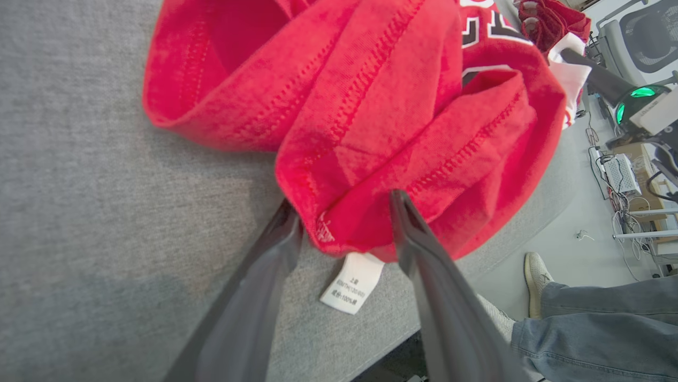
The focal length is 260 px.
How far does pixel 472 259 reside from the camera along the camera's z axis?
21.1 centimetres

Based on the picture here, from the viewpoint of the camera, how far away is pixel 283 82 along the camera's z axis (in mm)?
80

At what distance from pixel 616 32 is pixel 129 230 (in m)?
2.460

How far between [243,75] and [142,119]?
0.148 ft

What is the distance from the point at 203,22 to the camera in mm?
91

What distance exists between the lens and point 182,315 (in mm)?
90

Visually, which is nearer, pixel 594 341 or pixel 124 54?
pixel 124 54

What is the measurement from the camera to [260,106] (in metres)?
0.080

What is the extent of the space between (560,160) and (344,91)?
0.442 m

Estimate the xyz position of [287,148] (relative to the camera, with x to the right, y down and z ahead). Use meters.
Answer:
(-0.018, -0.014, 0.088)

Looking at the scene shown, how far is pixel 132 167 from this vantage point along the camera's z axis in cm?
8.6

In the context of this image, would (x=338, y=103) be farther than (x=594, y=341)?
No

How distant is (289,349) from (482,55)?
0.178m

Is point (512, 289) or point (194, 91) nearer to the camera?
point (194, 91)

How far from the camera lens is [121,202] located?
83 millimetres

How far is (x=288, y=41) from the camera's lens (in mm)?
77

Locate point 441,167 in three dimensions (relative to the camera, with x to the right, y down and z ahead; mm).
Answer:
(41, -9, 102)
